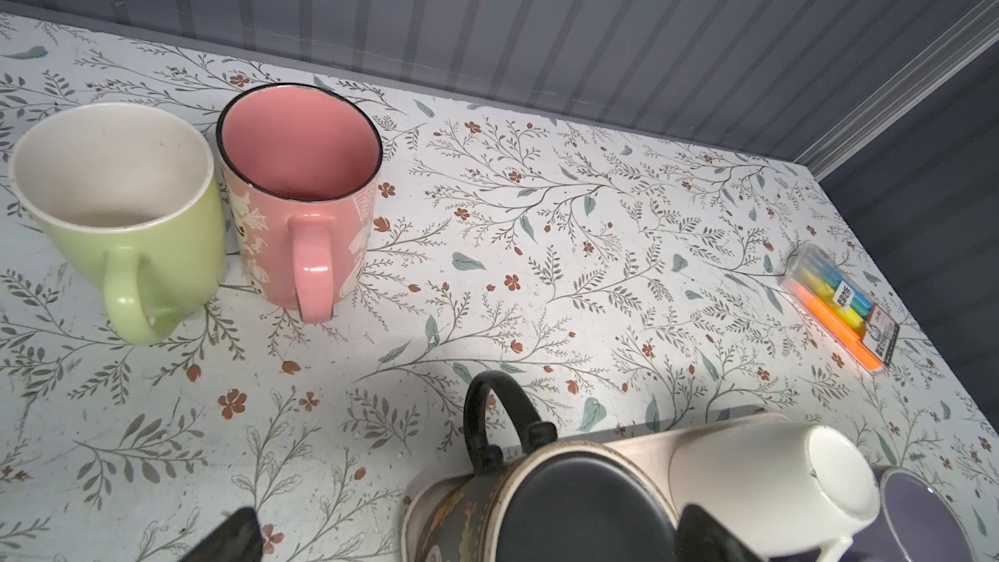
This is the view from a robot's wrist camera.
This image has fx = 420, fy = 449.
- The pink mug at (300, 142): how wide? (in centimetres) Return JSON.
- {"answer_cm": 8.0}
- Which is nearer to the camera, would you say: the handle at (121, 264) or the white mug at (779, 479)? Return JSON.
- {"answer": "handle"}
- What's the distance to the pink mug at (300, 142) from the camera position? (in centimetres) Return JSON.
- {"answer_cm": 27.8}
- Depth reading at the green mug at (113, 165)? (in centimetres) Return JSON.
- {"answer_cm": 24.2}
